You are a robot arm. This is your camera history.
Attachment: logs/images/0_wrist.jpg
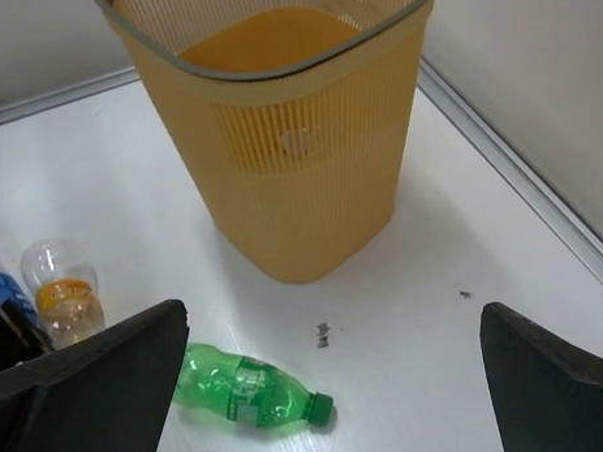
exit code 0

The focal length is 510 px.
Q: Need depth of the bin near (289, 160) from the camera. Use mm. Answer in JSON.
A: {"value_mm": 422}
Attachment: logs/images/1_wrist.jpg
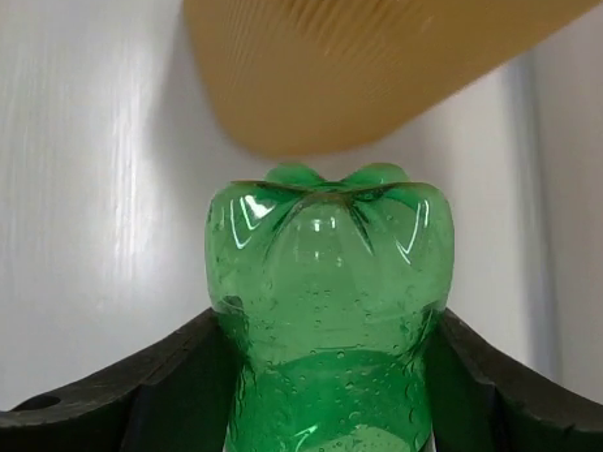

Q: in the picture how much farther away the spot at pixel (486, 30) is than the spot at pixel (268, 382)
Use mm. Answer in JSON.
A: {"value_mm": 132}
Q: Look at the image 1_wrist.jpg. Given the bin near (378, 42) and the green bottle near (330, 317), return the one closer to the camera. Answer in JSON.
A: {"value": "green bottle"}
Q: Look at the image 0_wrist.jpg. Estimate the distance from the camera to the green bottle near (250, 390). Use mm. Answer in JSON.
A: {"value_mm": 470}
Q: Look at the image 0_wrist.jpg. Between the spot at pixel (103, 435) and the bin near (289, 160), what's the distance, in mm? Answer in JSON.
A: {"value_mm": 333}
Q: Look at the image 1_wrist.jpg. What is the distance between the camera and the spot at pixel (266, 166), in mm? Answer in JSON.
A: {"value_mm": 479}
